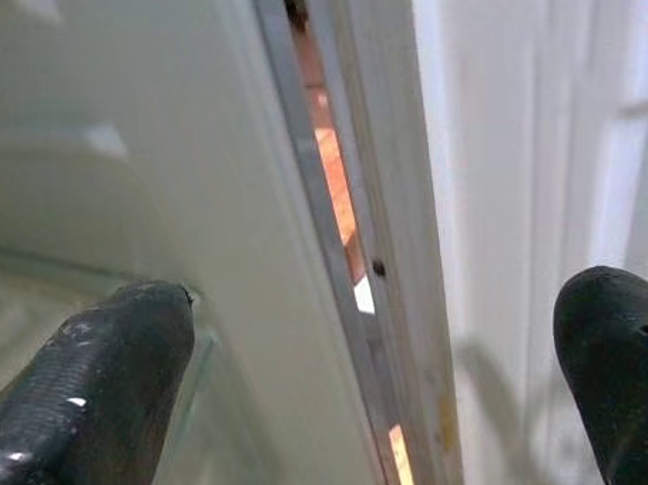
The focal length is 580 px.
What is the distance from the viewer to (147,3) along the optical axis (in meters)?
0.21

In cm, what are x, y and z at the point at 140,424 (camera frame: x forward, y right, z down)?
(7.5, -2.4, 2.4)

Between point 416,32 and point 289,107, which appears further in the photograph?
point 289,107

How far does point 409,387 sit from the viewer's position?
31.2cm

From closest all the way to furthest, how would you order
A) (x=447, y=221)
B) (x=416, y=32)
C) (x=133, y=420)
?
1. (x=133, y=420)
2. (x=416, y=32)
3. (x=447, y=221)

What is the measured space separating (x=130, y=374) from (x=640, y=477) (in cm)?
6.6

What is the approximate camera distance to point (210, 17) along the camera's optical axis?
0.20 meters

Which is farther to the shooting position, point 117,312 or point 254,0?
point 254,0

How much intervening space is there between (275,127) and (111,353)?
167 mm

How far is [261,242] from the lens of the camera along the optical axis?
0.900ft

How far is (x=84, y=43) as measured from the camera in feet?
0.75

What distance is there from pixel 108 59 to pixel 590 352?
0.688 feet

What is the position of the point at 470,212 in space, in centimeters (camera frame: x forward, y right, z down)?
(20.0, 5.1, -1.0)

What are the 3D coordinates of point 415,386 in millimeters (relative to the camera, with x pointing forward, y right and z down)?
(309, 49, 78)

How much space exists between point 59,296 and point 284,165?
15.2 centimetres

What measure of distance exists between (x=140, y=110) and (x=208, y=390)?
0.18m

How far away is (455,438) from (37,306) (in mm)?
241

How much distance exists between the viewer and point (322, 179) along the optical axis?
9.47 inches

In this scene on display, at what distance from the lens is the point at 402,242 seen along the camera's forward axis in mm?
242

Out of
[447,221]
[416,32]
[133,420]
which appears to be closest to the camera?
[133,420]

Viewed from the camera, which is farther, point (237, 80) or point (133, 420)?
point (237, 80)

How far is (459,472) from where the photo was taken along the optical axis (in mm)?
358

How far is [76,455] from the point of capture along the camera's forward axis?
0.195 ft
